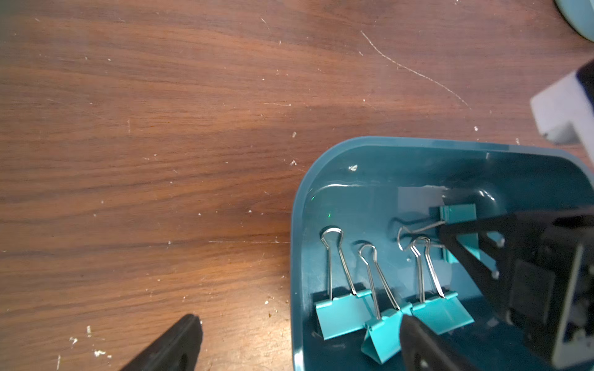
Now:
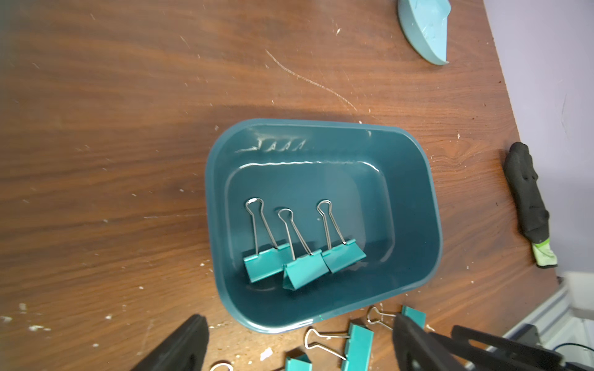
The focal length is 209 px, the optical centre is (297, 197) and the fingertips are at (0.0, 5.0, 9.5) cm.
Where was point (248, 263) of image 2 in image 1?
[320, 312]
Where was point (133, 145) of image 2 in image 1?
[202, 154]
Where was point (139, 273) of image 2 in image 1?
[200, 305]
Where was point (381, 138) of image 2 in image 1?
[522, 162]
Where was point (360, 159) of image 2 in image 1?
[474, 185]
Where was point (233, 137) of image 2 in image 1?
[332, 159]
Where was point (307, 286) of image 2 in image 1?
[393, 357]
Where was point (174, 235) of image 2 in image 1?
[239, 264]
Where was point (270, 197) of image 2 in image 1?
[350, 226]
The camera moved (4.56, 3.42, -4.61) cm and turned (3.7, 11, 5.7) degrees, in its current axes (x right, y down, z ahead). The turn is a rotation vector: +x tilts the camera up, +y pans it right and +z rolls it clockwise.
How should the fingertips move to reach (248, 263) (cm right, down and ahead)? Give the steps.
In image 1: (320, 312)
Lens distortion: small
Without the rotation = (320, 312) rotated by (-3.7, -11, -5.7) degrees = (292, 328)
Disparity in y = 328 - 263 = 65 px
Pixels from centre = 328 - 197 = 131 px
Depth = (focal length × move down - pixels from centre × move ahead) / disparity = (209 × 3.42 - 131 × (-4.61)) / 65 = (714.78 - (-603.91)) / 65 = 1318.69 / 65 = 20.3 cm
Right of the camera ≈ -4.7 cm
Down from the camera ≈ 6.0 cm
From the fingertips = (right, down, depth) - fingertips = (-4.7, 6.0, 20.3) - (0.0, 5.0, 9.5) = (-4.7, 1.0, 10.8) cm
Between the fingers? no
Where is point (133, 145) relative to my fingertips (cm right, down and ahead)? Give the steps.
In image 1: (202, 154)
Lens distortion: small
Without the rotation = (202, 154) rotated by (-3.7, -11, -5.7) degrees = (146, 176)
Disparity in y = 176 - 145 = 31 px
Pixels from centre = 176 - 197 = -21 px
Depth = (focal length × move down - pixels from centre × move ahead) / disparity = (209 × 3.42 - (-21) × (-4.61)) / 31 = (714.78 - 96.81) / 31 = 617.97 / 31 = 19.9 cm
Right of the camera ≈ -15.6 cm
Down from the camera ≈ -4.8 cm
From the fingertips = (right, down, depth) - fingertips = (-15.6, -4.8, 19.9) - (0.0, 5.0, 9.5) = (-15.6, -9.8, 10.4) cm
Between the fingers? no
